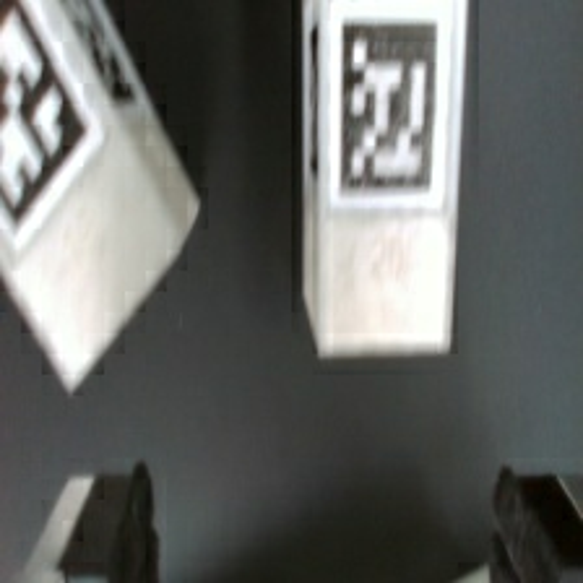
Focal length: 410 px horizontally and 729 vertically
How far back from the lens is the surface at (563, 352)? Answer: Around 13.2 cm.
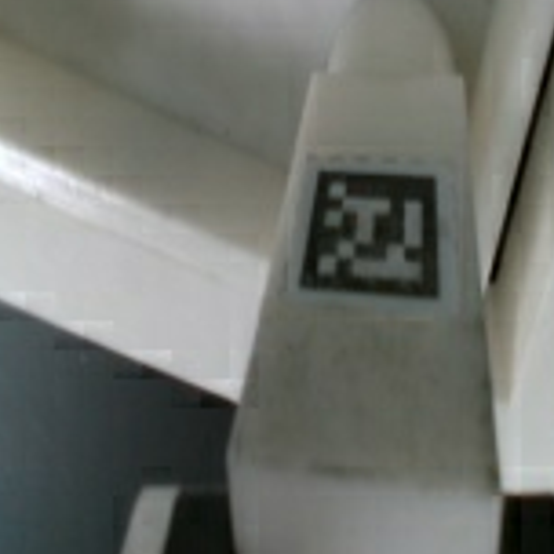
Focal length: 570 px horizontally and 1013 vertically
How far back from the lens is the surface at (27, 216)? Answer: Around 14.7 cm.
